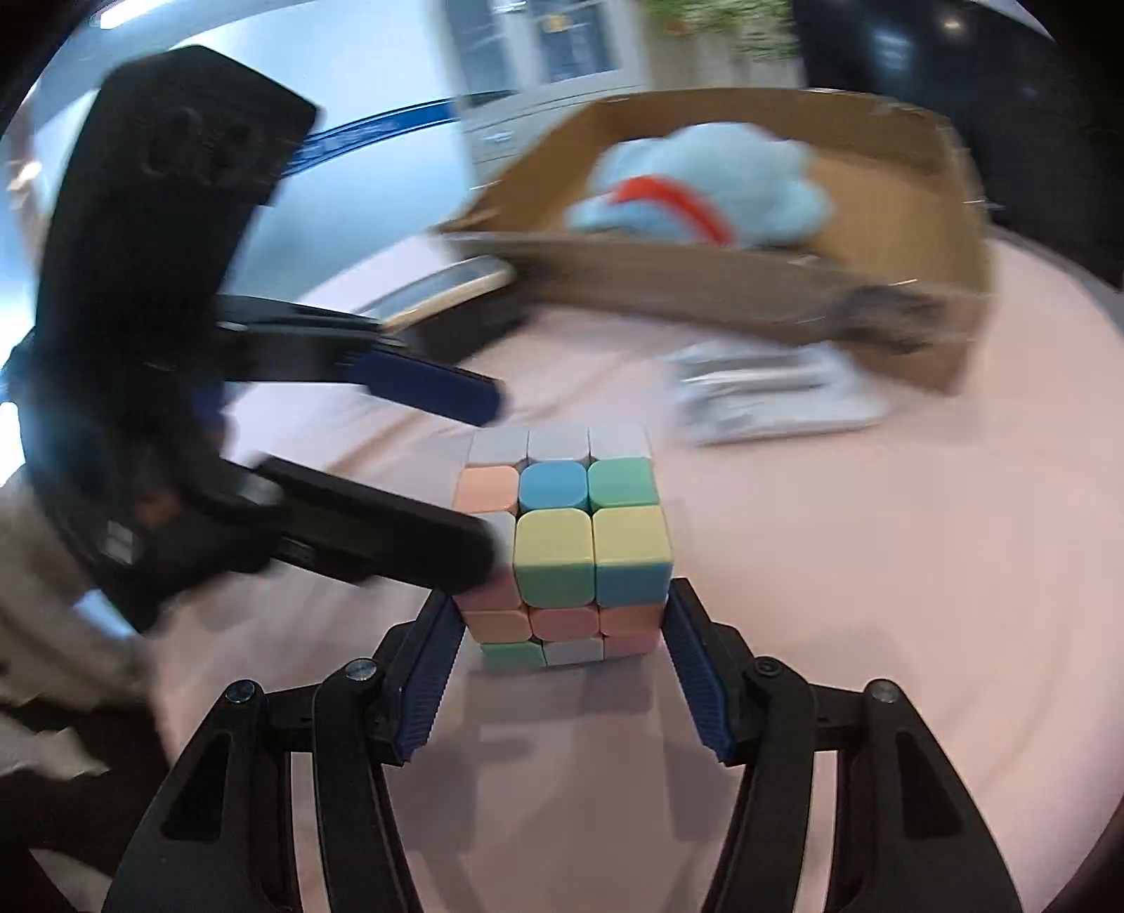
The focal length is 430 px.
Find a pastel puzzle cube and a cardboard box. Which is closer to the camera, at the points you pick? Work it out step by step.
Pastel puzzle cube: pixel (562, 544), depth ~ 10.1 cm
Cardboard box: pixel (702, 280), depth ~ 21.8 cm
Compare the depths: 10.1 < 21.8
Closer: pastel puzzle cube
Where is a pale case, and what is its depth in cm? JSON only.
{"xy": [442, 288], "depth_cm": 27.7}
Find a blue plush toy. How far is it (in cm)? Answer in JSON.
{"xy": [702, 183], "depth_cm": 22.0}
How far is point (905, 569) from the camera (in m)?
0.129
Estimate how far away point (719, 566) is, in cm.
15.5
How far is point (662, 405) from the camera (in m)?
0.229
